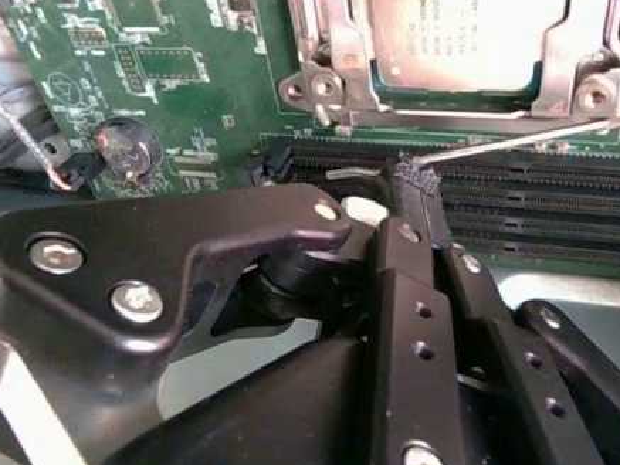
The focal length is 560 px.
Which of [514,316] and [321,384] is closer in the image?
[321,384]

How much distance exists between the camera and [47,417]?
6.9cm

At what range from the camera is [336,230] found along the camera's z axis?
4.34 inches

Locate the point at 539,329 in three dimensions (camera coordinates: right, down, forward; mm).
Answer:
(46, 20, 109)

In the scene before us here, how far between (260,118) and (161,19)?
0.040m

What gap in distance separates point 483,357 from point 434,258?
0.035 meters

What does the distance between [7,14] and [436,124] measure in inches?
5.43

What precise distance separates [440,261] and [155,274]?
6.8 cm

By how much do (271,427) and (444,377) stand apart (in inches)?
1.00

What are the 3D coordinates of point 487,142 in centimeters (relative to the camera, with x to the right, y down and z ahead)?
(4.9, -2.5, 15.2)

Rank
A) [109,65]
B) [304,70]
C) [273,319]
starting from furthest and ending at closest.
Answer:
[109,65] > [304,70] > [273,319]

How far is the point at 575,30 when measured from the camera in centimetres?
12.1

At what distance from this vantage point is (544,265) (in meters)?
0.178

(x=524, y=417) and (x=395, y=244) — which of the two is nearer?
(x=524, y=417)

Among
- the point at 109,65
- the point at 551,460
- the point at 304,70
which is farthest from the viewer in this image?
the point at 109,65

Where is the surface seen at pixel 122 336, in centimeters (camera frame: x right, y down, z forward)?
(-2.2, 1.2, 6.9)

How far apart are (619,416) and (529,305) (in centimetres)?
3.0

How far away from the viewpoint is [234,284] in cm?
10.2

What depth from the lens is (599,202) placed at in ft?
0.500

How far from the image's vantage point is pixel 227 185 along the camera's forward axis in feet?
0.661

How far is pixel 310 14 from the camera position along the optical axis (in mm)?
141

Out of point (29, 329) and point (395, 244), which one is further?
point (395, 244)

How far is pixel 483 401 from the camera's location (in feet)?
0.287
